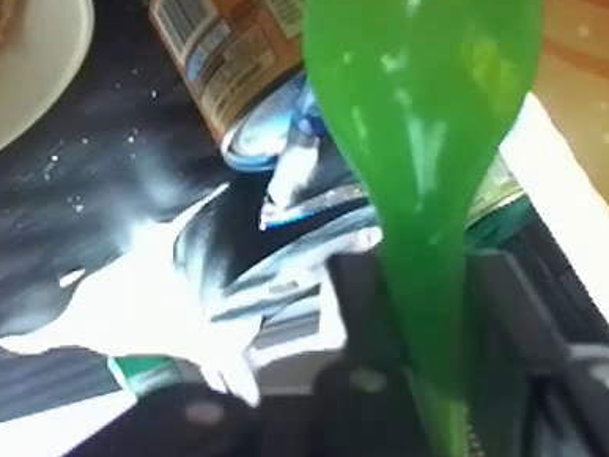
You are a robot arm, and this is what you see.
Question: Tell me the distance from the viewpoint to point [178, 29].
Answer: Around 384 millimeters.

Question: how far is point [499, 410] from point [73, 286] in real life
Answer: Around 540 millimeters.

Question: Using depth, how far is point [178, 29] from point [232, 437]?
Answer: Around 285 millimeters.

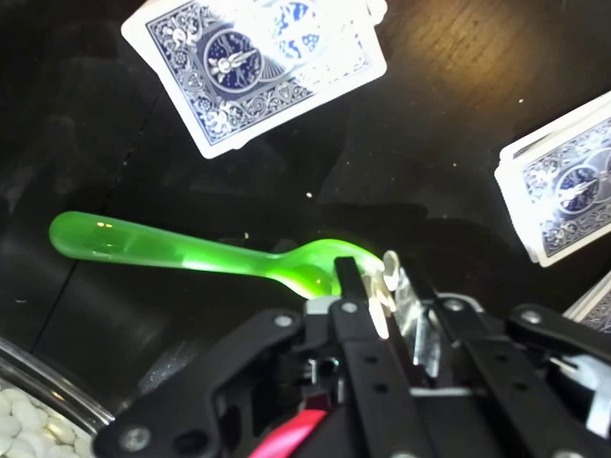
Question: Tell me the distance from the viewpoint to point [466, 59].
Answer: Around 209 millimeters.

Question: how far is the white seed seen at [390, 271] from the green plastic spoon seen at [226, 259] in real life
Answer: Around 85 millimeters.

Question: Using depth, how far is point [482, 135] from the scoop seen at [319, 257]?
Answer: Around 96 millimeters.

